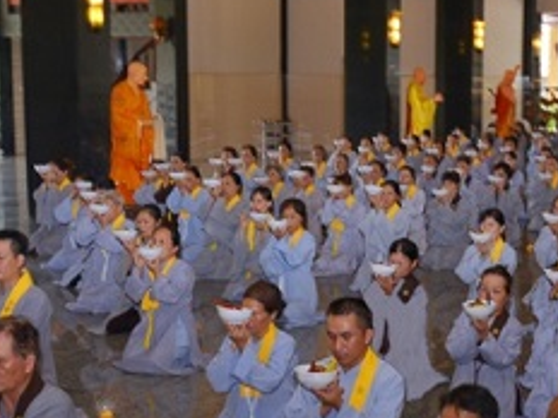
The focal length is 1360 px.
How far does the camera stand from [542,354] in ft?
27.2

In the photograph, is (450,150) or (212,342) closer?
(212,342)

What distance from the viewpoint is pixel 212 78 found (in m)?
29.4

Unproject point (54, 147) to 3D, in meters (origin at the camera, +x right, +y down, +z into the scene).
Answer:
(-2.88, -0.78, 18.18)

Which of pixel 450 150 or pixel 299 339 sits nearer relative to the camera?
pixel 299 339

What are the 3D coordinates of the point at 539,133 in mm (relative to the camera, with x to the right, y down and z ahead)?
(5381, -1580, 27867)

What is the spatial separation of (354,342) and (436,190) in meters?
10.7

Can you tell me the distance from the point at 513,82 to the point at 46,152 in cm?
1464

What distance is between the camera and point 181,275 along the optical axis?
431 inches

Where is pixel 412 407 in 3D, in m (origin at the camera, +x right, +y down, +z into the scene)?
(0.99, 1.47, 10.04)

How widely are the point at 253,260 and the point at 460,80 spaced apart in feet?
46.8

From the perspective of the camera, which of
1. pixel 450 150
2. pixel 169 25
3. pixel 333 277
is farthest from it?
pixel 169 25

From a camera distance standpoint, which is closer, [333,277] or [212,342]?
[212,342]

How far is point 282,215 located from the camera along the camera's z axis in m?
12.2

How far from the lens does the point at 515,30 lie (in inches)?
1363

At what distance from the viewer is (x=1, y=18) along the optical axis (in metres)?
29.8

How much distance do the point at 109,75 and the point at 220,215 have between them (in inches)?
169

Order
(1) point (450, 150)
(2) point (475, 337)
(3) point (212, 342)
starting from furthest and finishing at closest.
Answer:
(1) point (450, 150) > (3) point (212, 342) > (2) point (475, 337)

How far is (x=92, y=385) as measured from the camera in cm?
1070

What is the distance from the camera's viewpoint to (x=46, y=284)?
595 inches

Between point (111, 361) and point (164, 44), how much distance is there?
16.8 metres

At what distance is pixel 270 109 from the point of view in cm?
3185

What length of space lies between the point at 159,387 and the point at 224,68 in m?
19.9
